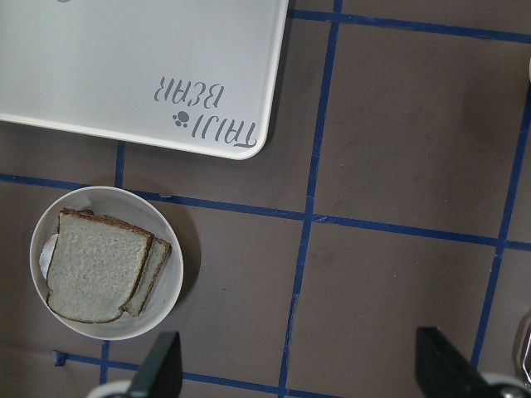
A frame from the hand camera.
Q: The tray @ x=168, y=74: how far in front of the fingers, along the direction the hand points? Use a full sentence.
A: Projected onto the approach axis, the distance from the fingertips to the tray @ x=168, y=74 comes to 327 millimeters.
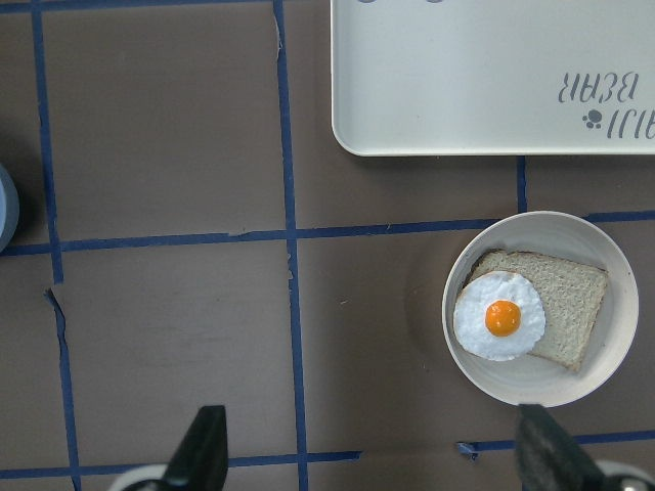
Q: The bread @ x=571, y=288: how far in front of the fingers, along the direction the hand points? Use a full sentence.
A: Projected onto the approach axis, the distance from the fingertips to the bread @ x=571, y=288 comes to 318 millimeters.
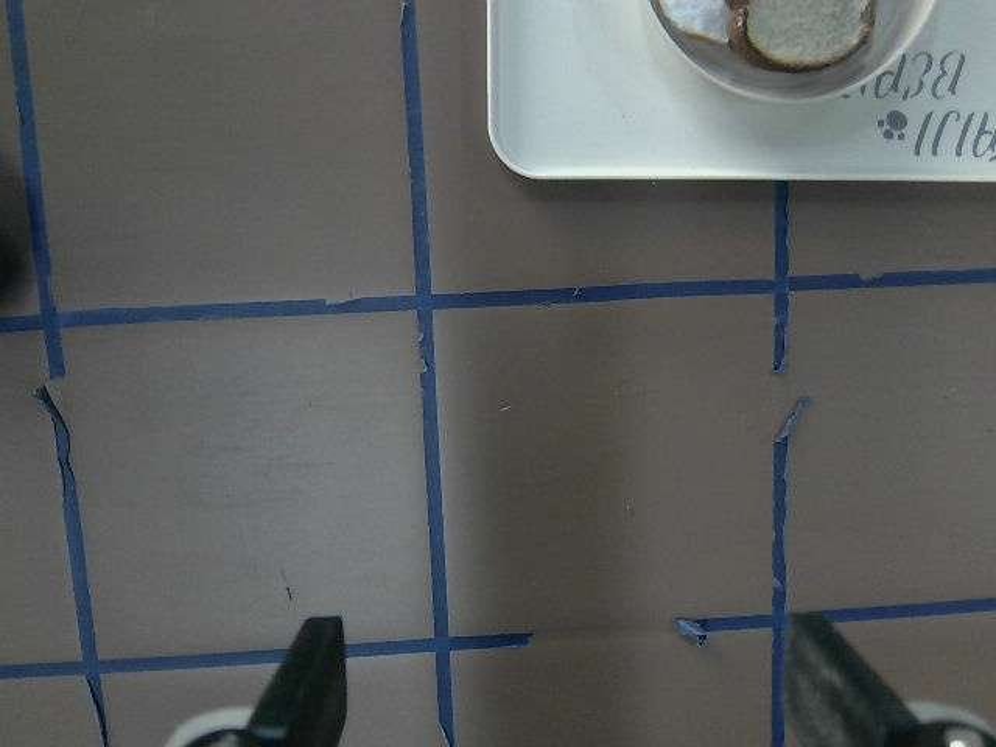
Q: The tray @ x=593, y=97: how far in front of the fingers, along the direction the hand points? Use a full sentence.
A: Projected onto the approach axis, the distance from the fingertips to the tray @ x=593, y=97 comes to 329 millimeters.
